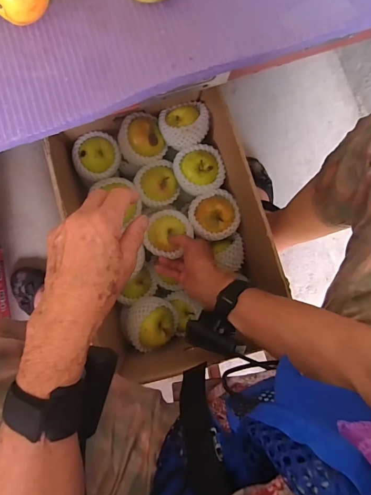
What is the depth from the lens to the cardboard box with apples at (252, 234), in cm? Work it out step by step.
Opposite edges: (128, 108), (213, 363)
Real size across the line of sight ≈ 43.4 cm
Size in the image = √((213 - 128)² + (363 - 108)²) = 269 px
Focal length ≈ 330 px
Depth = focal length × real size / size in the image = 330 × 43.4 / 269 = 53.2 cm
